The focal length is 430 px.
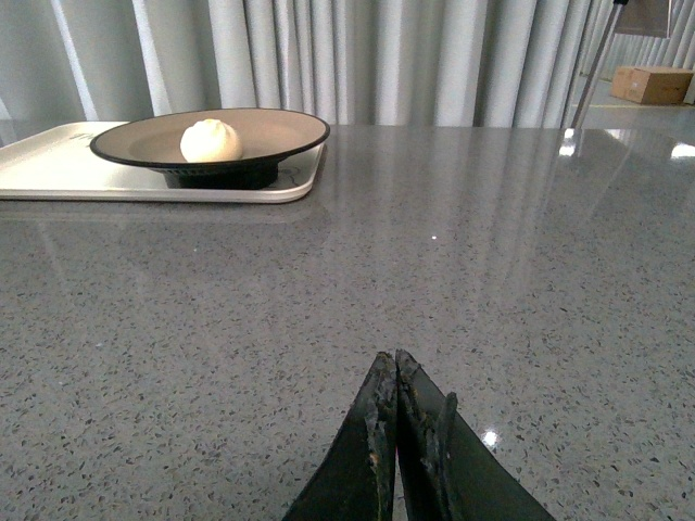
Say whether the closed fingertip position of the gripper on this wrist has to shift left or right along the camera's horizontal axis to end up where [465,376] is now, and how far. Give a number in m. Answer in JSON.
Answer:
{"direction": "right", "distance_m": 0.050}

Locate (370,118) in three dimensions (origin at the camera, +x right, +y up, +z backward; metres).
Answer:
(0.037, 0.238, -0.699)

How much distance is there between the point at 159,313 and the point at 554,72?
0.644 metres

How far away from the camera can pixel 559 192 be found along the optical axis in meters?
0.427

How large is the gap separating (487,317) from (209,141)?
0.285 metres

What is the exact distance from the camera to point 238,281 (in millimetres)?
283

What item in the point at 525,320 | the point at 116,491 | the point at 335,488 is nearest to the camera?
the point at 335,488

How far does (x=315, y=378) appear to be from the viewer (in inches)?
8.24

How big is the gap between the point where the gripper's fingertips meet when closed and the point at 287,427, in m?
0.102

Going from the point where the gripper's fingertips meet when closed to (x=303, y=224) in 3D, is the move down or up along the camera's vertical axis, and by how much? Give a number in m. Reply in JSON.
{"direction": "up", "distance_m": 0.057}

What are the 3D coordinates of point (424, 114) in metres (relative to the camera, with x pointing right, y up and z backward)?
(0.123, 0.245, -0.699)

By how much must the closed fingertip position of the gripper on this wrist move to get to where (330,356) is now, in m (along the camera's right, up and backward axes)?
(-0.017, -0.024, -0.122)

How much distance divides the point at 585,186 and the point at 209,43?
56.2cm

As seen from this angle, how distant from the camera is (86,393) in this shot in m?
0.200

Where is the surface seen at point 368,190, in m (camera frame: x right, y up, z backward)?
(0.021, 0.074, -0.427)

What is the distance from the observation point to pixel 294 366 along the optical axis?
0.708ft

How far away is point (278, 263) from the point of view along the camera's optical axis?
305 millimetres

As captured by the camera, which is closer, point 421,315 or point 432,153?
point 421,315

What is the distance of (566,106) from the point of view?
65.6 cm

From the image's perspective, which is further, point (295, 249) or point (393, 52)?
point (393, 52)

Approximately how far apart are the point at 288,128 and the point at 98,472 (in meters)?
0.393

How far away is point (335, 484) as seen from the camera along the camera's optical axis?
0.062 meters

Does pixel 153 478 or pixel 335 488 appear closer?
pixel 335 488

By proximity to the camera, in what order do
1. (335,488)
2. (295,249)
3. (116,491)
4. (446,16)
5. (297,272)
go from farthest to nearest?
(446,16) → (295,249) → (297,272) → (116,491) → (335,488)

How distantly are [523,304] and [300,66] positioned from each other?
0.526 meters

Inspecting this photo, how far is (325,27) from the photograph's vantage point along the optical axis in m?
0.606

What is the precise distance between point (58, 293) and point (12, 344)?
0.160ft
